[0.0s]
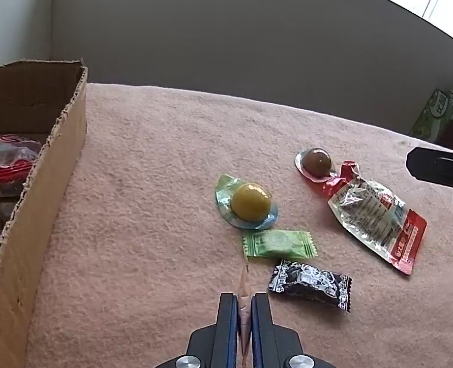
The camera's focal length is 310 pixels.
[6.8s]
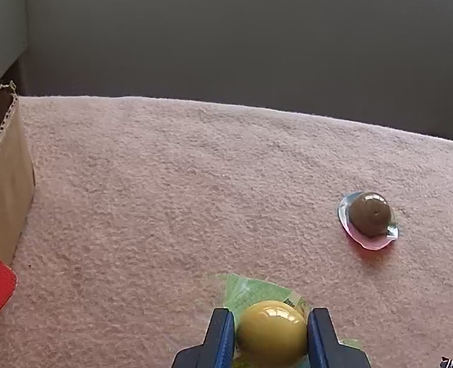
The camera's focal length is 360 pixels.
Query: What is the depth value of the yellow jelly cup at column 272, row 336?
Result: Around 10.6 centimeters.
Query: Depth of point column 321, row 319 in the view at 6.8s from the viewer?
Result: Around 10.4 centimeters.
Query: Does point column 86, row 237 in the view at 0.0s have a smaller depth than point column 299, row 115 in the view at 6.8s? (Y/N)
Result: Y.
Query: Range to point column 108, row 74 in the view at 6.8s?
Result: Around 68.2 centimeters.
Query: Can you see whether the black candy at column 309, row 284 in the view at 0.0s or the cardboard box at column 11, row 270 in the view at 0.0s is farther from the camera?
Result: The black candy.
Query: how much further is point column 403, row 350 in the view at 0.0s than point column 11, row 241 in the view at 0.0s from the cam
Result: Around 5.7 centimeters.
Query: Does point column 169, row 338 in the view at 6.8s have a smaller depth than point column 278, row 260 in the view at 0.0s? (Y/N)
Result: Y.
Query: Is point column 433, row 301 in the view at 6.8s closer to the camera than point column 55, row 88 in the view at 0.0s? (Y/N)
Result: Y.
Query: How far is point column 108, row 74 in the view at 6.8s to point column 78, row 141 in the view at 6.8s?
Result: Around 51.8 centimeters.
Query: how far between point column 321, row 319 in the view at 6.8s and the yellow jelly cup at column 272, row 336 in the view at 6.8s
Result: Around 1.7 centimeters.
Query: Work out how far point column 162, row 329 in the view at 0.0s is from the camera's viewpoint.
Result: Around 14.2 centimeters.
